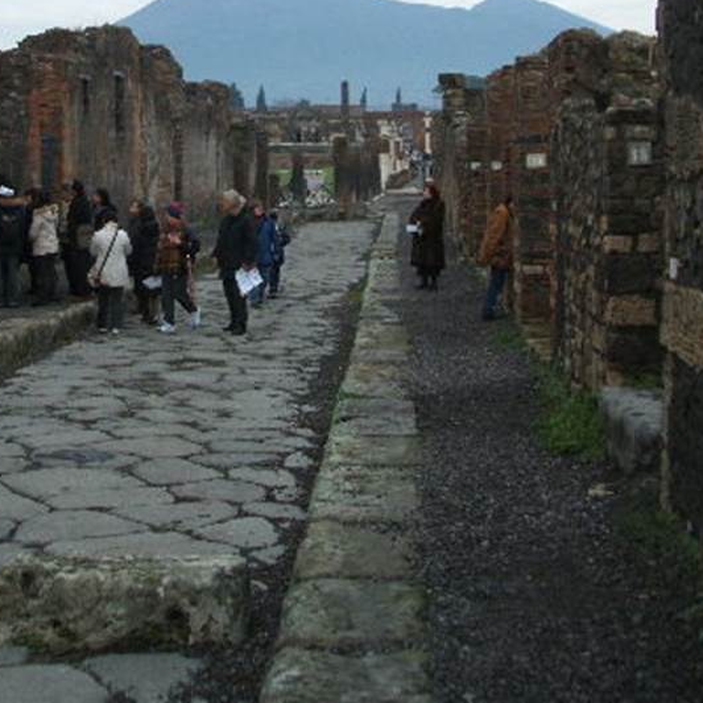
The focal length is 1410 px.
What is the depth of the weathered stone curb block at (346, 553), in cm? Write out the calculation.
Opposite edges: (297, 550), (411, 548)
True size ≈ 36.4 cm
Size in the image = √((411 − 297)² + (550 − 548)²) = 114 px
Distance from the camera = focal length × true size / size in the image = 1410 × 36.4 / 114 = 450.2 cm
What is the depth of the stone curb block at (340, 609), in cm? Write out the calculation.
Opposite edges: (282, 611), (419, 617)
True size ≈ 37.2 cm
Size in the image = √((419 − 282)² + (617 − 611)²) = 137 px
Distance from the camera = focal length × true size / size in the image = 1410 × 37.2 / 137 = 382.9 cm
